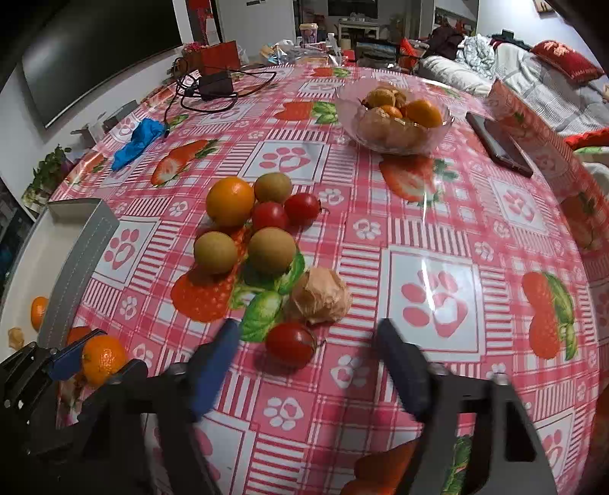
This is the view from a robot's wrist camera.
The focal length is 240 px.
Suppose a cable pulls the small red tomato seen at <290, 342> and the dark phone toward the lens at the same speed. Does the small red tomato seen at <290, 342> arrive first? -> Yes
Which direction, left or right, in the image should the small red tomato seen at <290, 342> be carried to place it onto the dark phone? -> Right
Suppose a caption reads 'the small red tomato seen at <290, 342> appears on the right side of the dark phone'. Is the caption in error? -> Yes
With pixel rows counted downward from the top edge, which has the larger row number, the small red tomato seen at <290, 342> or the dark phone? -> The small red tomato
